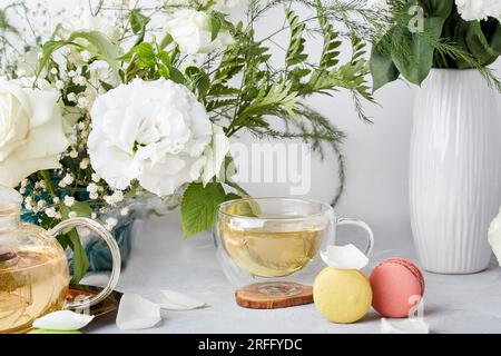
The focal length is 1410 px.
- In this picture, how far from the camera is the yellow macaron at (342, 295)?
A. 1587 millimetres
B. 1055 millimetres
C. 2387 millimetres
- B
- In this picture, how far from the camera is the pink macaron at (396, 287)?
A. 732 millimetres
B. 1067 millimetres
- B
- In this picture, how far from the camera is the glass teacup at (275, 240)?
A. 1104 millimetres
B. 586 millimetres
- A
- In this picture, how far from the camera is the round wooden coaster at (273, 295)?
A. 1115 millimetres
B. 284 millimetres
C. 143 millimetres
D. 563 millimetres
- A
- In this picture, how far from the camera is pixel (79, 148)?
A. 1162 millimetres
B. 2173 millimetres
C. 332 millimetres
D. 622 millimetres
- A
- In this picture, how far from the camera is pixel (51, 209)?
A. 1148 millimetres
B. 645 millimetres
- A
